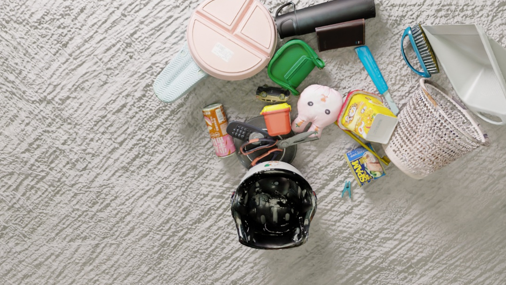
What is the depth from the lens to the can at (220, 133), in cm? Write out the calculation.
Edge pixels: (211, 104), (227, 156)
Physical span across the view ≈ 15.1 cm
Apparent span = √((227 - 211)² + (156 - 104)²) = 54 px
Focal length ≈ 430 px
Distance from the camera = focal length × physical span / apparent span = 430 × 15.1 / 54 = 120.2 cm
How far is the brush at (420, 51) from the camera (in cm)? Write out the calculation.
Edge pixels: (407, 27), (429, 77)
Physical span across the view ≈ 14.0 cm
Apparent span = √((429 - 407)² + (77 - 27)²) = 55 px
Distance from the camera = focal length × physical span / apparent span = 430 × 14.0 / 55 = 109.5 cm
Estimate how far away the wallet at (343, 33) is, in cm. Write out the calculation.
Edge pixels: (317, 39), (364, 31)
Physical span across the view ≈ 12.2 cm
Apparent span = √((364 - 317)² + (39 - 31)²) = 48 px
Distance from the camera = focal length × physical span / apparent span = 430 × 12.2 / 48 = 109.3 cm
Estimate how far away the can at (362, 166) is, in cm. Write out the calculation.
Edge pixels: (357, 147), (372, 180)
Physical span across the view ≈ 10.0 cm
Apparent span = √((372 - 357)² + (180 - 147)²) = 36 px
Distance from the camera = focal length × physical span / apparent span = 430 × 10.0 / 36 = 119.4 cm
